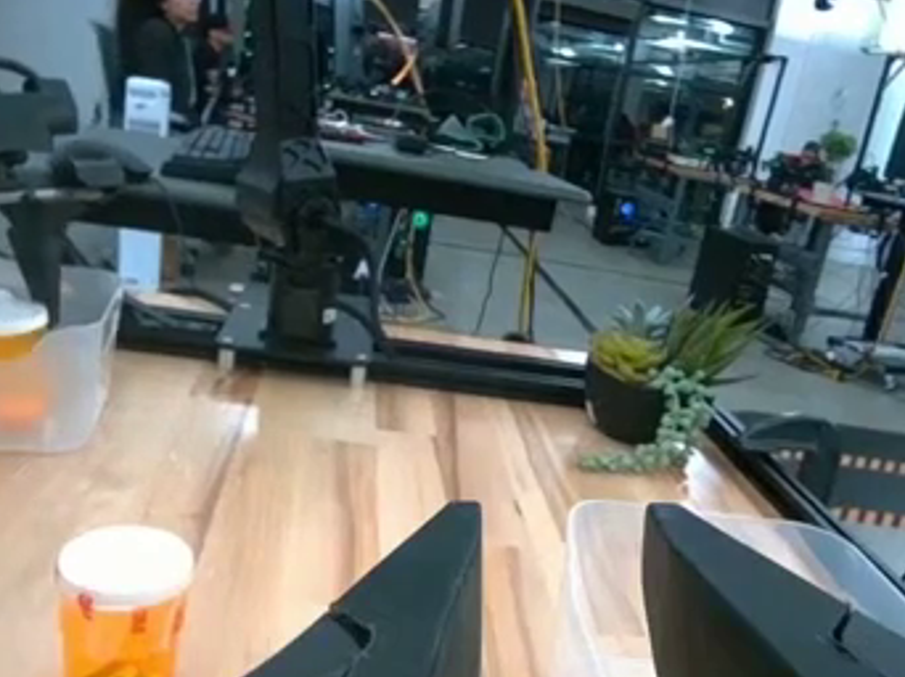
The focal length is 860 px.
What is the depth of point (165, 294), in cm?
76.9
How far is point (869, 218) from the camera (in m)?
3.842
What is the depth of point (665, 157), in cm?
497.2
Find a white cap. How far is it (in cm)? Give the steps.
Position in the image: (123, 564)
Opposite edges: (56, 568), (191, 568)
Size in pixels = 191 - 56 = 135 px
Actual size ≈ 4.6 cm
Distance = focal length · actual size / size in pixels = 860 · 4.6 / 135 = 29.3 cm
